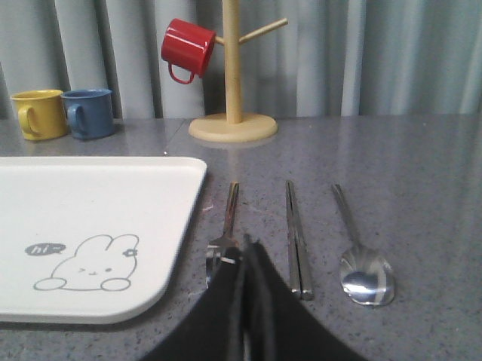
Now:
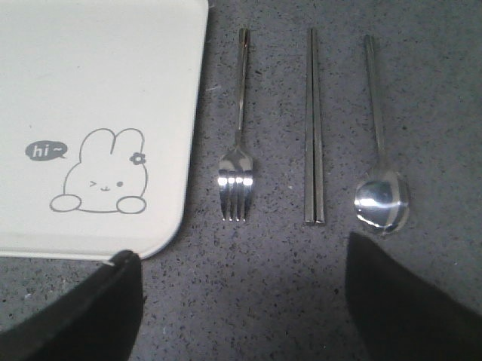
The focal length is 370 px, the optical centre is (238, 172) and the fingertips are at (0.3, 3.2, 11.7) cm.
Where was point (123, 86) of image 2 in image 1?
[128, 211]
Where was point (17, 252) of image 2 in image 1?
out of view
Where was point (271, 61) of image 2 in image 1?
[257, 198]
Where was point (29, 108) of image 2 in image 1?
[40, 224]
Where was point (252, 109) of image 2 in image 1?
[240, 223]
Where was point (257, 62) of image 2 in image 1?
[245, 199]
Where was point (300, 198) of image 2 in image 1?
[286, 279]
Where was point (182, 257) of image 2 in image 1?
[161, 327]
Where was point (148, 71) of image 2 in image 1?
[151, 202]
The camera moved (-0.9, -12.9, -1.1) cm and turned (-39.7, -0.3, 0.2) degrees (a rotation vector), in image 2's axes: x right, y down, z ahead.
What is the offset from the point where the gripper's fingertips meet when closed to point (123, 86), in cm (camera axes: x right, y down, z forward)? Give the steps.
In image 1: (128, 211)
Lens distortion: small
With the camera's turn undone = (128, 211) rotated by (39.7, 0.3, -0.2) degrees = (109, -74)
Parallax in y = -74 - 86 = -160 px
Pixels from centre = -74 - 172 = -246 px
Depth = (focal length * move down - pixels from centre * move ahead) / parallax = (370 * (-12.9) - (-246) * (-1.1)) / (-160) = (-4773 - 270.6) / (-160) = -5043.6 / (-160) = 31.5 cm
Right of the camera = (x - centre x) * depth / focal length = (123 - 238) * 31.5 / 370 = -9.8 cm
Down from the camera = (y - centre y) * depth / focal length = (86 - 172) * 31.5 / 370 = -7.3 cm
From the fingertips = (right, down, depth) - fingertips = (-9.8, -7.3, 31.5) - (0.3, 3.2, 11.7) = (-10.1, -10.5, 19.8) cm
Is that point where the fingertips would close? no
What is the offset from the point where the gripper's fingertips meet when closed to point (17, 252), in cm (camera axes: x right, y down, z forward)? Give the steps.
In image 1: out of view, so can't triangulate
Depth by eye ~ 23.9 cm
Right of the camera ~ -14.1 cm
Down from the camera ~ 5.1 cm
From the fingertips = (right, down, depth) - fingertips = (-14.1, 5.1, 23.9) - (0.3, 3.2, 11.7) = (-14.4, 1.9, 12.2) cm
Is that point where the fingertips would close? no
